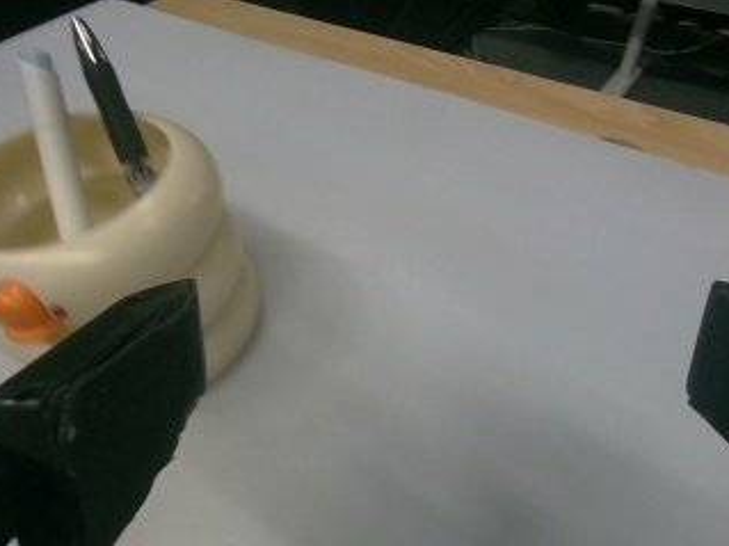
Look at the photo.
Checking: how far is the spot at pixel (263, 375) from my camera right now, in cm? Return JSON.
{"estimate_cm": 23.6}
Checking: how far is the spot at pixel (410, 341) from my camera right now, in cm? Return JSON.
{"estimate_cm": 24.1}
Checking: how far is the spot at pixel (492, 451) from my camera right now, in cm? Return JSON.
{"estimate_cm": 20.3}
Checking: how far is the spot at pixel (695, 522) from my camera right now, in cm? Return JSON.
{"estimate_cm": 17.9}
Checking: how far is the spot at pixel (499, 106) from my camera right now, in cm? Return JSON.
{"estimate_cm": 40.8}
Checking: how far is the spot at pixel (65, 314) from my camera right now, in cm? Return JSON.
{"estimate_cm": 16.4}
